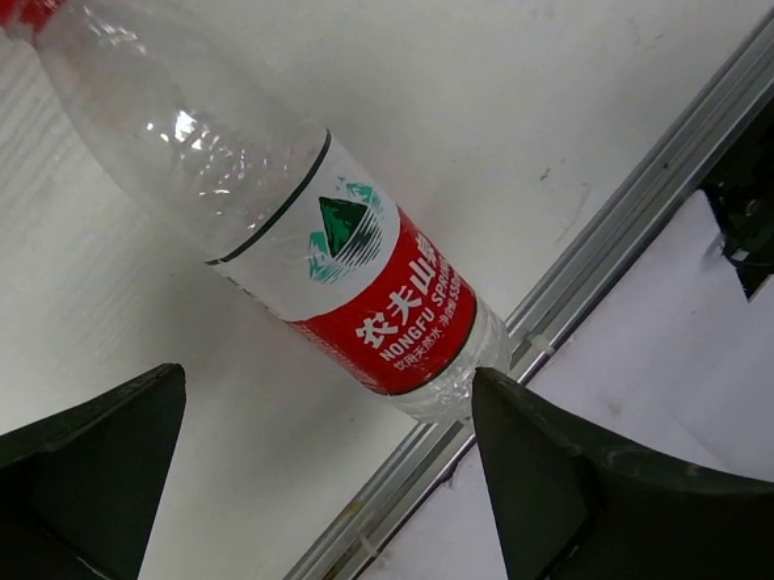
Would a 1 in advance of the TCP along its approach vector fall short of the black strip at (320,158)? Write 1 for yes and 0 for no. 1
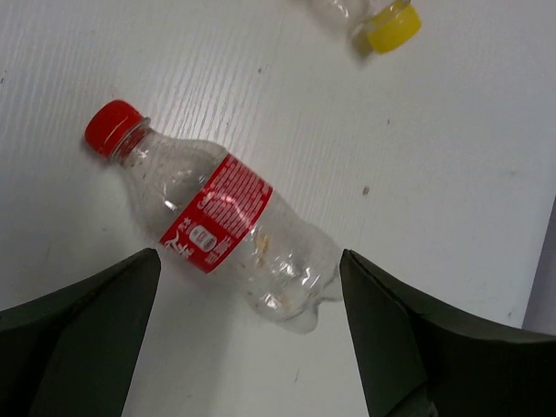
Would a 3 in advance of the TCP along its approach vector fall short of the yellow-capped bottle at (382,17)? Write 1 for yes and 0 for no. 1
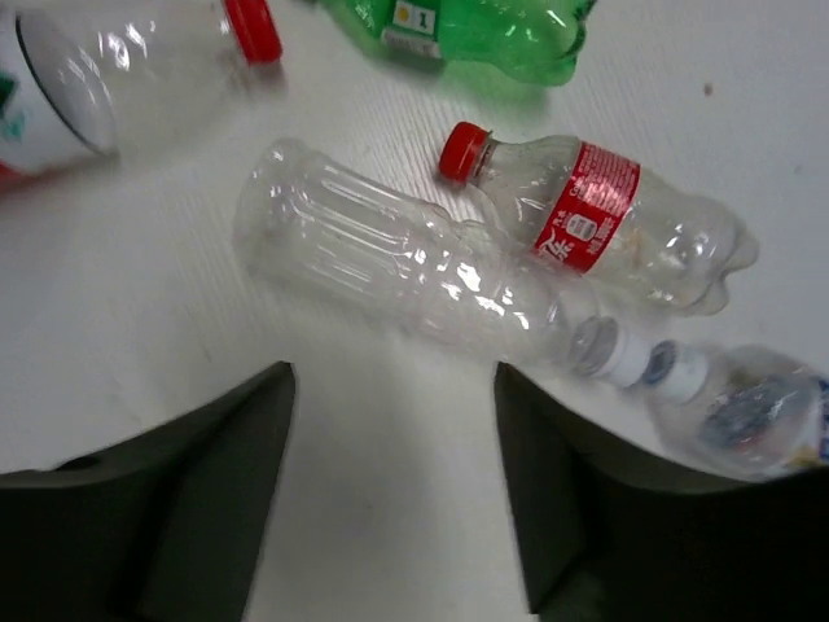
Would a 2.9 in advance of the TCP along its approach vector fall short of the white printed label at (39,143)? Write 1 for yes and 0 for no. 1
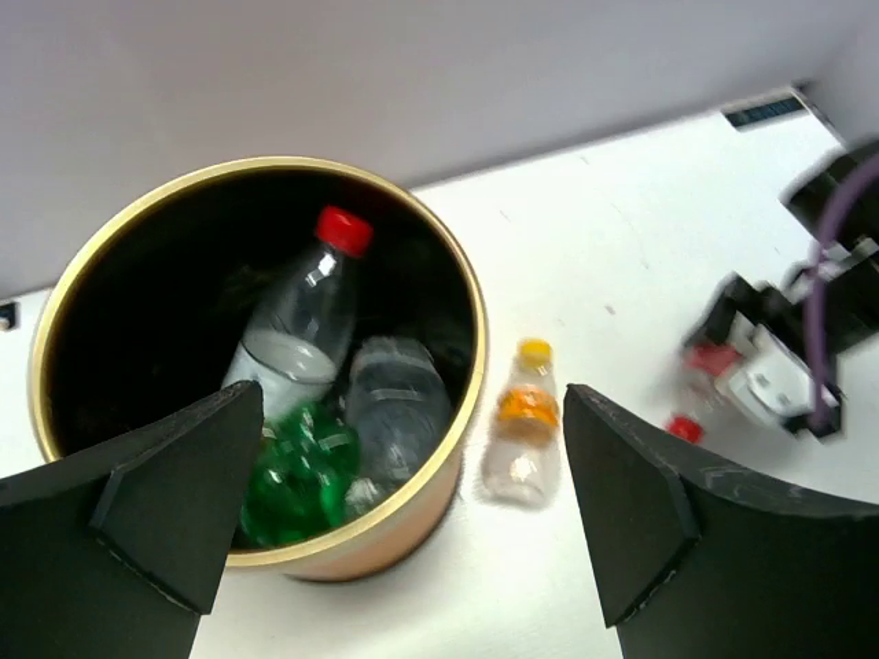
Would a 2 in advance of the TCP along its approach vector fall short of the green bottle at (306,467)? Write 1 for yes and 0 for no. 0
